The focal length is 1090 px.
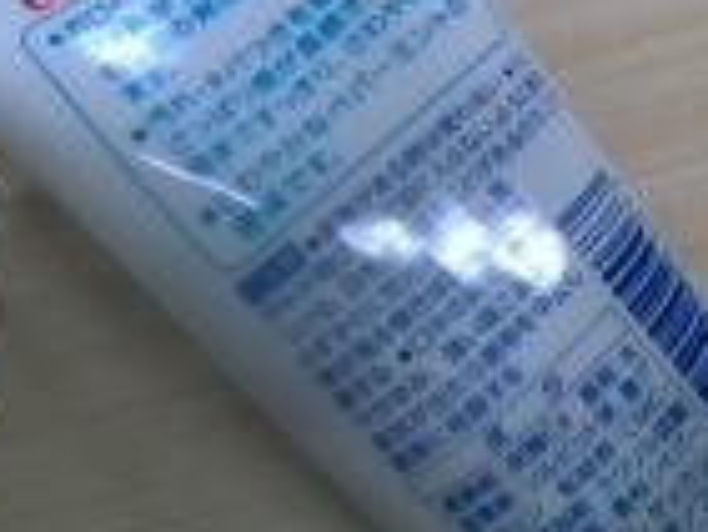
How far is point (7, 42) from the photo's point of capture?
4.12 inches

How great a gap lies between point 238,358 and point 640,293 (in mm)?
42

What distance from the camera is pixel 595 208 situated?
11.5cm

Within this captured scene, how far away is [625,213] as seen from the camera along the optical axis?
0.117 meters

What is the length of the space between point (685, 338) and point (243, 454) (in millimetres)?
54

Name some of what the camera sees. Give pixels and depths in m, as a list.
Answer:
- tube (414, 278): 0.108 m

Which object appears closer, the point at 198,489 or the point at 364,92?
the point at 364,92

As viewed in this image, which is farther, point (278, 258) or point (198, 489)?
point (198, 489)

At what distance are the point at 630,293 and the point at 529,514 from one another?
0.96 inches

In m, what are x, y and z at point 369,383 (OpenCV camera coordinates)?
(0.001, 0.011, 0.110)

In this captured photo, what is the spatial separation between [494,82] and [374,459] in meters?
0.040

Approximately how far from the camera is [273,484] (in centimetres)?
13.4

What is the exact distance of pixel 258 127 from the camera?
10.6 centimetres

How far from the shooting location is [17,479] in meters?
0.123

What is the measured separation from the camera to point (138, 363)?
0.127m

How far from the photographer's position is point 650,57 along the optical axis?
0.482 feet

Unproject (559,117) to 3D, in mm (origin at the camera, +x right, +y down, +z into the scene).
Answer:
(22, -16, 117)
